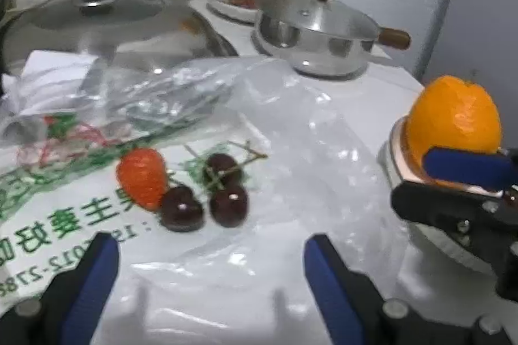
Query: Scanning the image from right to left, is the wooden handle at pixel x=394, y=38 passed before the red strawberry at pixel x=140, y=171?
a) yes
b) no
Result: a
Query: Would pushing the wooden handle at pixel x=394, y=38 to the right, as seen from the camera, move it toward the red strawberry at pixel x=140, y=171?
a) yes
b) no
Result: b
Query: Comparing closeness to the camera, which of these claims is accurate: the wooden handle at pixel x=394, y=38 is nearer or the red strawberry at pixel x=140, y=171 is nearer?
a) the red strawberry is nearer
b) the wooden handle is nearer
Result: a
